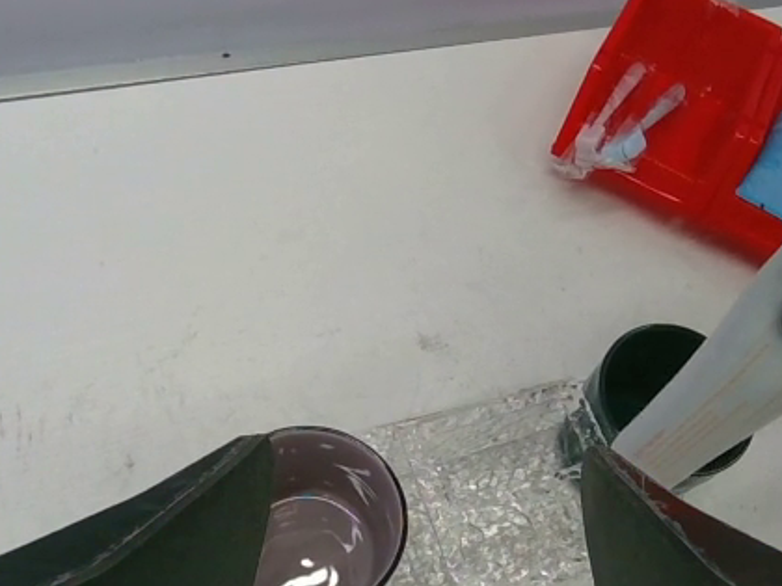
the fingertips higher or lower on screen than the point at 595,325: lower
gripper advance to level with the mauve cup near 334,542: 9.9 centimetres
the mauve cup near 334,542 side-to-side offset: left 5.9 centimetres
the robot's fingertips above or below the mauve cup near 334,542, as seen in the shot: above
